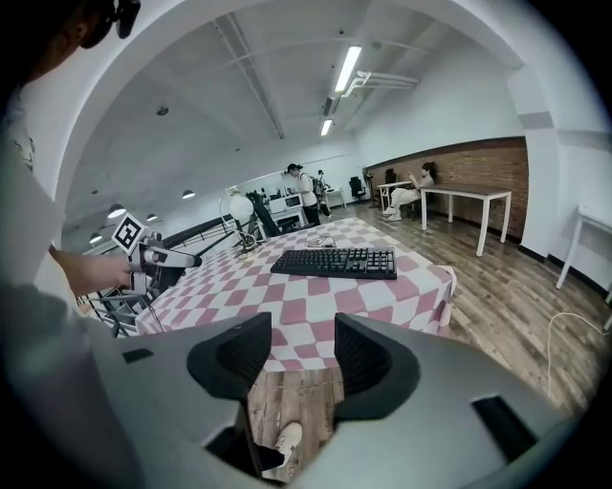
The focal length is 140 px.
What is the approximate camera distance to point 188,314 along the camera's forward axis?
1.369 ft

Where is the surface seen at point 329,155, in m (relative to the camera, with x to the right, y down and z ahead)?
(1.149, -3.889, 5.755)

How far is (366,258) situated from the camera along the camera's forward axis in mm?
441

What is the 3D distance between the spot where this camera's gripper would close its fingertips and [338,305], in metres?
0.267

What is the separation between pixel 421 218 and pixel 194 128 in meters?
6.189

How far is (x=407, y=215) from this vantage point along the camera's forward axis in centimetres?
310.5

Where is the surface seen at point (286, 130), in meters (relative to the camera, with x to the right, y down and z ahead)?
(-0.666, -4.465, 4.850)

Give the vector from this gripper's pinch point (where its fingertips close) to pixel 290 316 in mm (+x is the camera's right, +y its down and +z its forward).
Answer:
(-26, 131, 233)

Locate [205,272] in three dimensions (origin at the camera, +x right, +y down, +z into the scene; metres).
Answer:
(-0.589, 0.177, 0.766)

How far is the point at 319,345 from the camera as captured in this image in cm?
35.5

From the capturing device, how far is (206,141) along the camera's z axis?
372.6 cm

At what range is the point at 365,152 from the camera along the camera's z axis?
491.1cm

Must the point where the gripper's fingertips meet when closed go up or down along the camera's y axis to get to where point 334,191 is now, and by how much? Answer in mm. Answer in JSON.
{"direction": "up", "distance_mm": 2252}

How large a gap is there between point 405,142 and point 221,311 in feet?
14.943

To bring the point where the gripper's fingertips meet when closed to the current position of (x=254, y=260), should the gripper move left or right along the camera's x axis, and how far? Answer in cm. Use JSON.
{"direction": "left", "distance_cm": 25.4}

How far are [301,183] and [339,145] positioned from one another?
466.7 centimetres

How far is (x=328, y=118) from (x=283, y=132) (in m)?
2.165

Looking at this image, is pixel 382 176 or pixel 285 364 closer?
pixel 285 364

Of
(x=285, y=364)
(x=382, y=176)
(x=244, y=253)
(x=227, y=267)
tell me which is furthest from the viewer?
(x=382, y=176)

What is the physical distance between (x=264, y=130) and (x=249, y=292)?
610.5 centimetres

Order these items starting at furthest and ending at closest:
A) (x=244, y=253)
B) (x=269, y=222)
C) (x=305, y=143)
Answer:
(x=305, y=143), (x=269, y=222), (x=244, y=253)

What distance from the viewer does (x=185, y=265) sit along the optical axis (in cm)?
28.9

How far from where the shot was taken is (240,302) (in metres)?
0.439

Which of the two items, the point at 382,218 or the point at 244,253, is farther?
the point at 382,218

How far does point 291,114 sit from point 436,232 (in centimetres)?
506.1

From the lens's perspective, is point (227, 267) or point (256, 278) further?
point (227, 267)

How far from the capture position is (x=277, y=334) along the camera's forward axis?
1.105 ft
